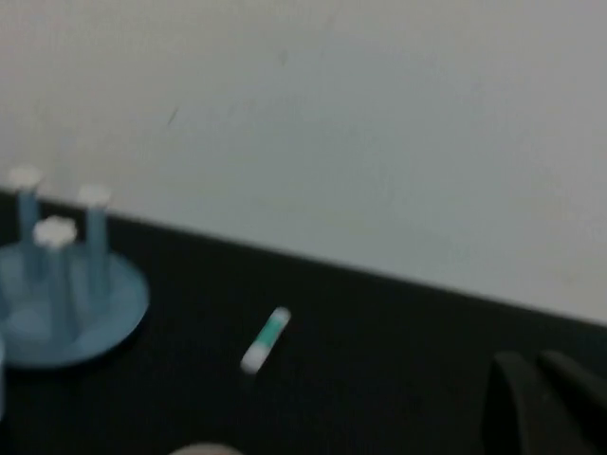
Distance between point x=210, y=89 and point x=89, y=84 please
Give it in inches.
approx. 6.0 in
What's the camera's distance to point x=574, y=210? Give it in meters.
approx. 0.719 m
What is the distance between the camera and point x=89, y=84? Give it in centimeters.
approx. 71.7 cm
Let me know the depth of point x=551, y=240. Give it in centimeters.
approx. 74.6 cm
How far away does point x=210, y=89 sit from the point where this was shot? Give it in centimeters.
approx. 69.8 cm
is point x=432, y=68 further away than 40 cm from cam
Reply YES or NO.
YES
